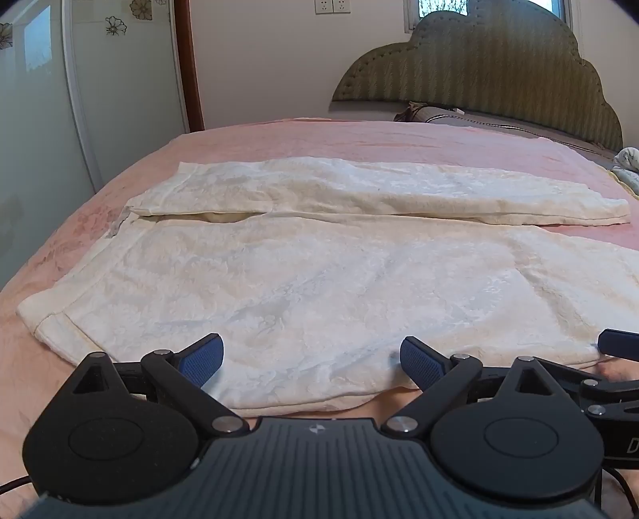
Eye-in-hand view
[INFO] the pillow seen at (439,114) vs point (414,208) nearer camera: point (414,208)
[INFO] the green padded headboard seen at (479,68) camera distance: 45.2 in
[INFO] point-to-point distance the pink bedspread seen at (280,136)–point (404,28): 48.9 in
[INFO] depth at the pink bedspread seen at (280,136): 23.1 in
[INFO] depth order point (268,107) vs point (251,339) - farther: point (268,107)
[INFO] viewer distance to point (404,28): 44.2 in
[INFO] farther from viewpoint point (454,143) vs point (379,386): point (454,143)
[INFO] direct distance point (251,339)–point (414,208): 7.7 in
